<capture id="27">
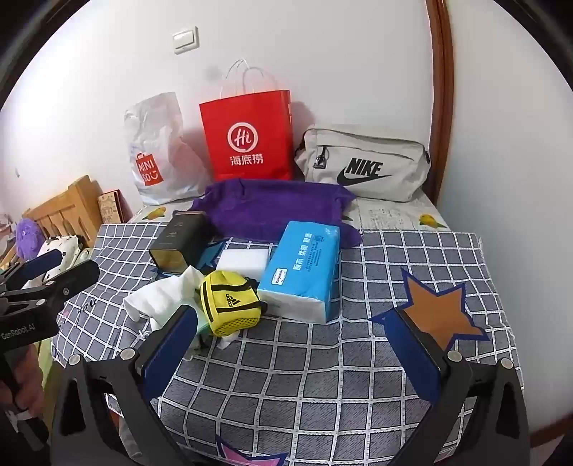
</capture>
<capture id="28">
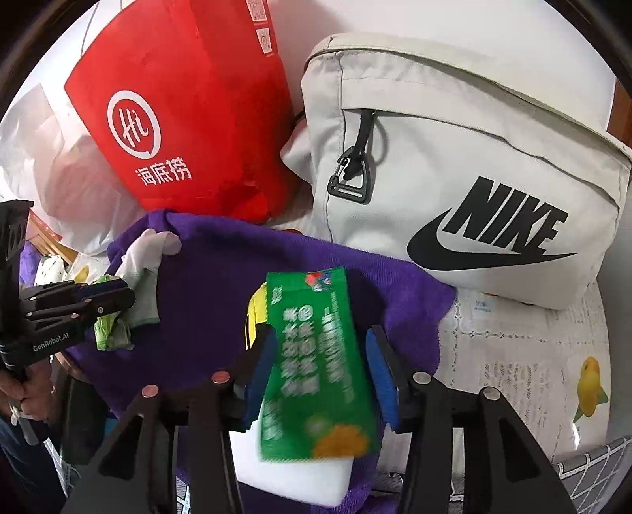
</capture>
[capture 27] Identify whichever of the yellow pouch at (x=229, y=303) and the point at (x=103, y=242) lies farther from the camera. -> The point at (x=103, y=242).
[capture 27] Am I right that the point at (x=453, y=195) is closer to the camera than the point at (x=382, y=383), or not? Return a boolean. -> False
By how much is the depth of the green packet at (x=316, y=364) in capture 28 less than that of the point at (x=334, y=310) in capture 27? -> 0.179 m.
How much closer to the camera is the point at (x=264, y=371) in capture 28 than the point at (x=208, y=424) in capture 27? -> 0.083 m.
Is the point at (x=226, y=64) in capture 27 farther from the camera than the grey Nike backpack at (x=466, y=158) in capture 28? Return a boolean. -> True
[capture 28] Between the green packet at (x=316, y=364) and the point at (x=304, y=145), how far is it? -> 0.169 m.
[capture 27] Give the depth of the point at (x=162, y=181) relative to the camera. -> 0.527 m.
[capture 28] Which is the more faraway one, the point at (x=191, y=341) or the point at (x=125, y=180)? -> The point at (x=125, y=180).
